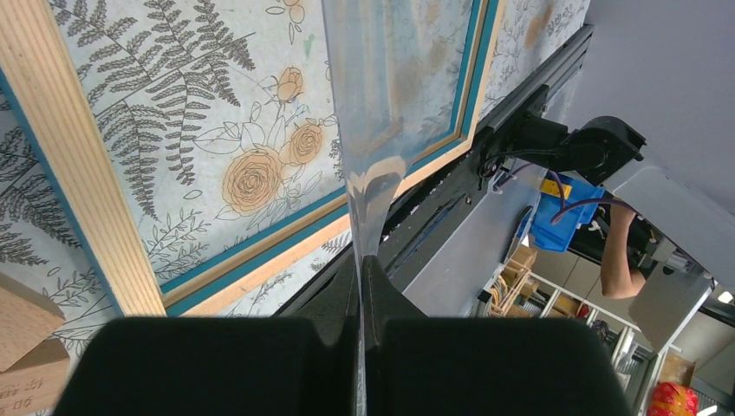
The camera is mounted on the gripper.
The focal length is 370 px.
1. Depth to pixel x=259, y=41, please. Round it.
18 cm
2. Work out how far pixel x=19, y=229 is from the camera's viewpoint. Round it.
13 cm
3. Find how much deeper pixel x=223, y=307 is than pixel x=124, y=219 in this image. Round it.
6 cm
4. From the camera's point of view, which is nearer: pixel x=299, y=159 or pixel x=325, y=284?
Pixel x=299, y=159
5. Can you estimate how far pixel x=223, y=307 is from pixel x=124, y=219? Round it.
8 cm
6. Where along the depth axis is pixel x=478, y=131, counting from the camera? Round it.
45 cm
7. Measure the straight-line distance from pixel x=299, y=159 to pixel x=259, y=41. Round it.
7 cm
